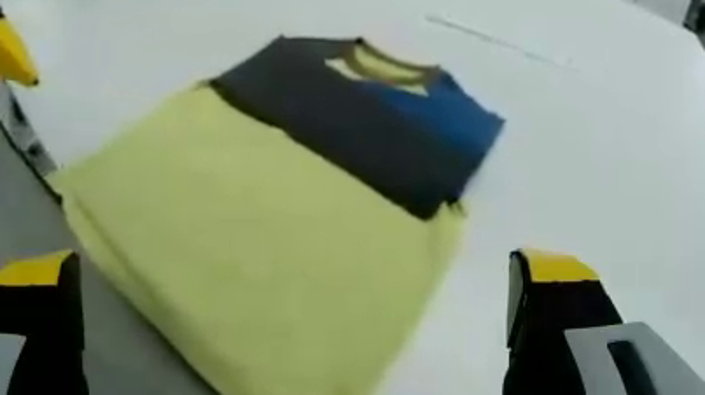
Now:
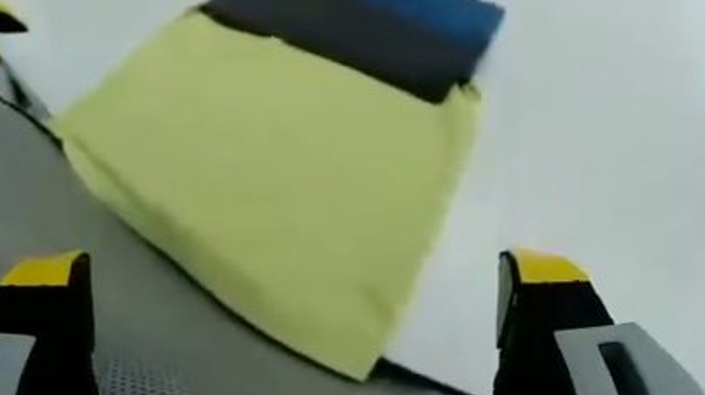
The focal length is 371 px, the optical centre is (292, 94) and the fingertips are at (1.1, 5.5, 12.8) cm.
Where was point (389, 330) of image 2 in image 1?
out of view
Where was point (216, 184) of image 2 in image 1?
[207, 269]
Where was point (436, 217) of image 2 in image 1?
[408, 327]
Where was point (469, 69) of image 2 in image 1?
[461, 186]
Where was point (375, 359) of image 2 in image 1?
out of view
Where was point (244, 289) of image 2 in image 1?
[220, 365]
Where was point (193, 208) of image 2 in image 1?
[183, 288]
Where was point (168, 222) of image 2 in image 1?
[159, 298]
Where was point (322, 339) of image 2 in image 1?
out of view
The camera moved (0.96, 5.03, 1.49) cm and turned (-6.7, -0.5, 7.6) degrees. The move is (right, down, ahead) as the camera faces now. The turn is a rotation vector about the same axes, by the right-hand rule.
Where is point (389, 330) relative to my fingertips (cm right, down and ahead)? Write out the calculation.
Match in image 1: out of view, so can't triangulate
Depth by eye ≈ 17.5 cm
Right of the camera ≈ 5.5 cm
Down from the camera ≈ 13.4 cm
From the fingertips = (right, down, depth) - fingertips = (5.5, 13.4, 17.5) - (1.1, 5.5, 12.8) = (4.4, 7.9, 4.7) cm
Between the fingers? no
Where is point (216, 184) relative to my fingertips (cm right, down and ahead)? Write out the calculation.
Match in image 1: (207, 269)
Lens distortion: too large to triangulate
Depth by eye ≈ 26.9 cm
Right of the camera ≈ -5.8 cm
Down from the camera ≈ 6.8 cm
From the fingertips = (right, down, depth) - fingertips = (-5.8, 6.8, 26.9) - (1.1, 5.5, 12.8) = (-6.9, 1.3, 14.1) cm
Between the fingers? no
